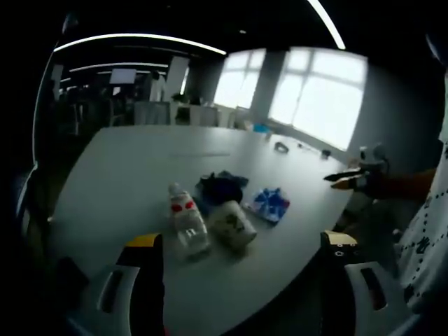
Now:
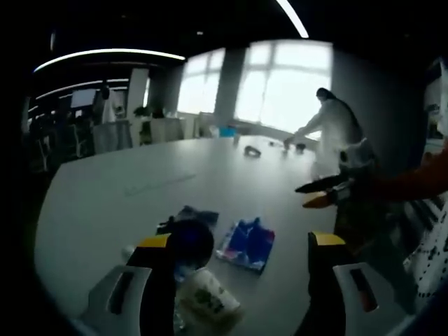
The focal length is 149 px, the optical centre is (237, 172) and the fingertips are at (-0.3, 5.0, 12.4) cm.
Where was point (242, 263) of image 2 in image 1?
[262, 214]
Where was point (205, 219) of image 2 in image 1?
[238, 181]
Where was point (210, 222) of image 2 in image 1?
[241, 184]
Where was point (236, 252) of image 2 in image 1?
[258, 206]
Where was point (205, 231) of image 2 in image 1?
[237, 188]
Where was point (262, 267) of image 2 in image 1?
[276, 221]
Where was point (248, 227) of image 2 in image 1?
[271, 192]
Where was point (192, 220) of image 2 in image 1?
[228, 179]
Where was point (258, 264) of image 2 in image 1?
[274, 218]
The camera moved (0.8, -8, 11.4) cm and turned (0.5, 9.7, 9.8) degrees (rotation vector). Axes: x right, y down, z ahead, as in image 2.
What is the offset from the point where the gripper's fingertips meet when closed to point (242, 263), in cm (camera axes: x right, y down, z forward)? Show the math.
Match in image 1: (262, 214)
Lens distortion: too large to triangulate
Depth by eye ~ 26.0 cm
Right of the camera ~ 1.0 cm
Down from the camera ~ 18.3 cm
Offset = (right, down, depth) - fingertips = (1.0, 18.3, 26.0) - (-0.3, 5.0, 12.4) = (1.3, 13.3, 13.6) cm
Between the fingers? no
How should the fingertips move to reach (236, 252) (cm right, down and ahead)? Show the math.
Match in image 1: (258, 206)
Lens distortion: too large to triangulate
Depth by eye ~ 26.5 cm
Right of the camera ~ -0.3 cm
Down from the camera ~ 15.9 cm
Offset = (right, down, depth) - fingertips = (-0.3, 15.9, 26.5) - (-0.3, 5.0, 12.4) = (0.0, 10.9, 14.1) cm
Between the fingers? no
